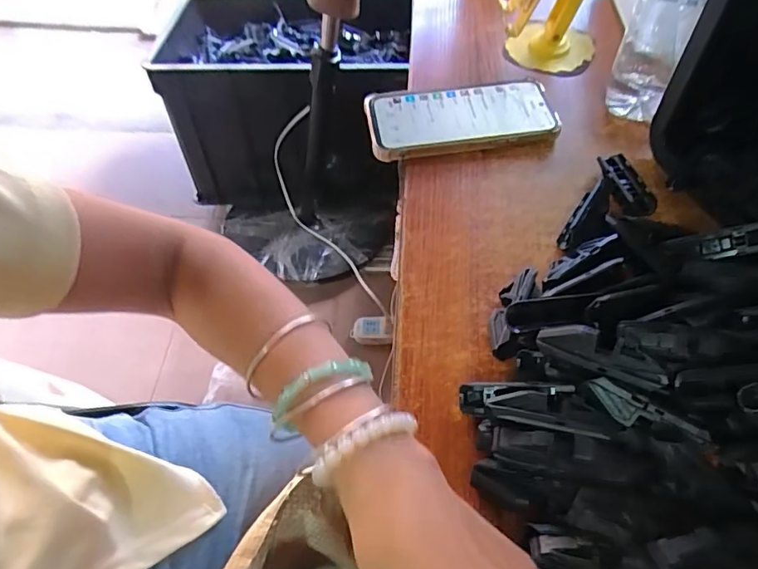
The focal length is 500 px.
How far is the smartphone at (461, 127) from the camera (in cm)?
45.7
